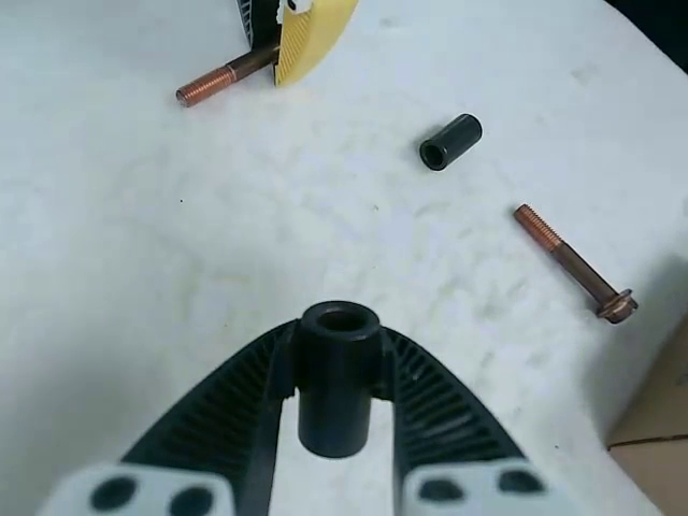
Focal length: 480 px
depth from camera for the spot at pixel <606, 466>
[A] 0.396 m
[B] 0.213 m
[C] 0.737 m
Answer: [B] 0.213 m
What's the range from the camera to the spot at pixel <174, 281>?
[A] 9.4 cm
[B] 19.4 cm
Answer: [B] 19.4 cm
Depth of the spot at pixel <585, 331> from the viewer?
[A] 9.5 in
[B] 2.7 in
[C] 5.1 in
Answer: [A] 9.5 in
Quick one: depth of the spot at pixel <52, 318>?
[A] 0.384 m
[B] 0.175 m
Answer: [B] 0.175 m
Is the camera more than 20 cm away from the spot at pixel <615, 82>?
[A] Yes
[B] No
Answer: [A] Yes
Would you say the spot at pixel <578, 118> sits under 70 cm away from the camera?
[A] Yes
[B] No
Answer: [A] Yes
